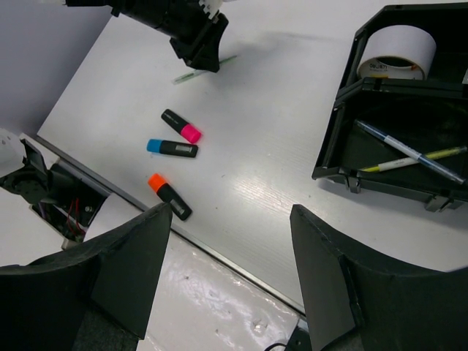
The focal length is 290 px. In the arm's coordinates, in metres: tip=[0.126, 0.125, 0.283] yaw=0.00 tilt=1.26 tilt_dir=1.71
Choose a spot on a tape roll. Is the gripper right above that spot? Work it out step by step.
Tape roll: at (398, 51)
Spot straight below the gripper: (317, 253)
Error right in the image ~ 0.131 m
Error up in the image ~ 0.223 m
Image right, in the arm's axes = (cos(yaw), sin(yaw)) = (cos(0.00), sin(0.00)) = (1.000, 0.000)
Image up, in the arm's axes = (-sin(yaw), cos(yaw)) = (0.000, 1.000)
Move = error right * image right + error up * image up = 0.131 * (1.000, 0.000) + 0.223 * (0.000, 1.000) = (0.131, 0.223) m
Target = tip + move = (0.126, 0.125) + (0.131, 0.223) = (0.257, 0.348) m
Distance to move = sqrt(0.131**2 + 0.223**2) = 0.259 m
Lined up (within 0.02 m)? 0.259 >= 0.02, so no
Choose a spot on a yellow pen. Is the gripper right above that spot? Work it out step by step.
Yellow pen: at (436, 155)
Spot straight below the gripper: (317, 253)
Error right in the image ~ 0.159 m
Error up in the image ~ 0.113 m
Image right, in the arm's axes = (cos(yaw), sin(yaw)) = (cos(0.00), sin(0.00)) = (1.000, 0.000)
Image up, in the arm's axes = (-sin(yaw), cos(yaw)) = (0.000, 1.000)
Move = error right * image right + error up * image up = 0.159 * (1.000, 0.000) + 0.113 * (0.000, 1.000) = (0.159, 0.113) m
Target = tip + move = (0.126, 0.125) + (0.159, 0.113) = (0.285, 0.238) m
Distance to move = sqrt(0.159**2 + 0.113**2) = 0.195 m
Lined up (within 0.02 m)? 0.195 >= 0.02, so no
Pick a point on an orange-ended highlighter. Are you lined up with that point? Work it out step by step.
Orange-ended highlighter: at (156, 182)
Spot straight below the gripper: (317, 253)
Error right in the image ~ -0.264 m
Error up in the image ~ 0.129 m
Image right, in the arm's axes = (cos(yaw), sin(yaw)) = (cos(0.00), sin(0.00)) = (1.000, 0.000)
Image up, in the arm's axes = (-sin(yaw), cos(yaw)) = (0.000, 1.000)
Move = error right * image right + error up * image up = -0.264 * (1.000, 0.000) + 0.129 * (0.000, 1.000) = (-0.264, 0.129) m
Target = tip + move = (0.126, 0.125) + (-0.264, 0.129) = (-0.138, 0.254) m
Distance to move = sqrt((-0.264)**2 + 0.129**2) = 0.294 m
Lined up (within 0.02 m)? 0.294 >= 0.02, so no
